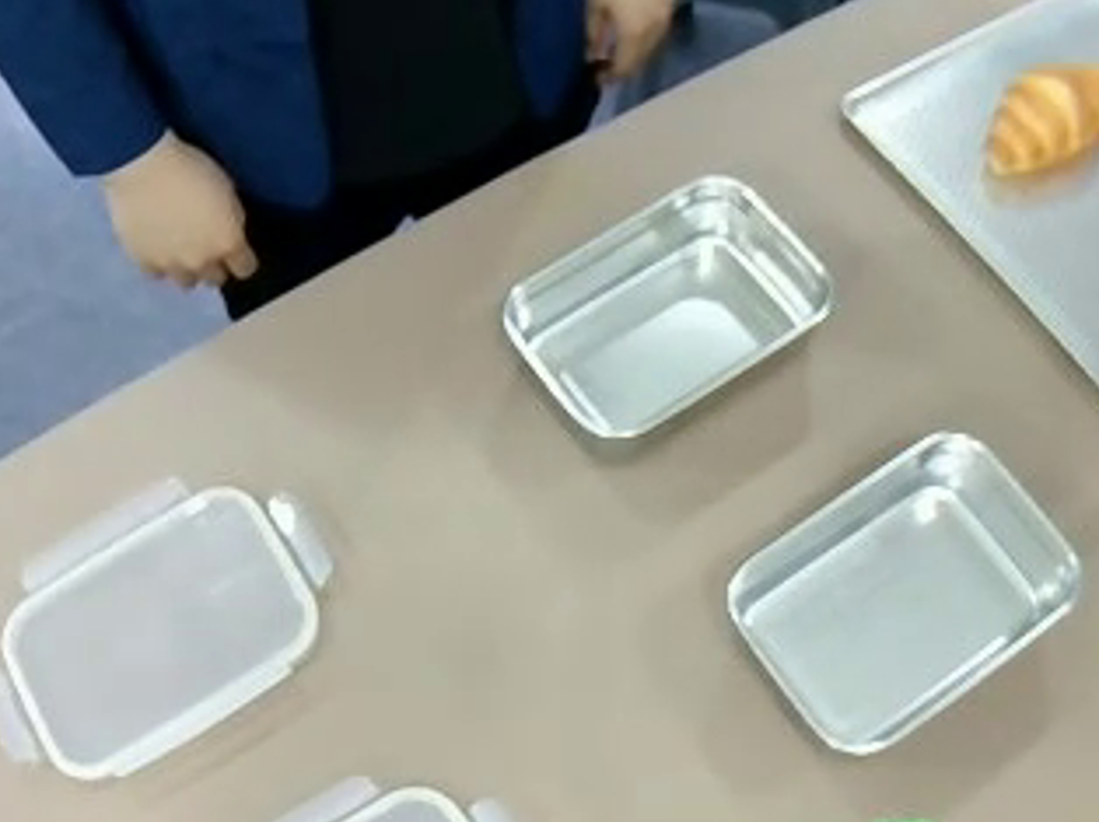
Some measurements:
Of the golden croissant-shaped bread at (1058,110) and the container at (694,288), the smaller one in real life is the golden croissant-shaped bread.
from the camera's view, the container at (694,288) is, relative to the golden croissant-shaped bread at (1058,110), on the left.
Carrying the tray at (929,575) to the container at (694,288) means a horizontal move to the left in the frame.
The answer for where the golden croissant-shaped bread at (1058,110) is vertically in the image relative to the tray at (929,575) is up.
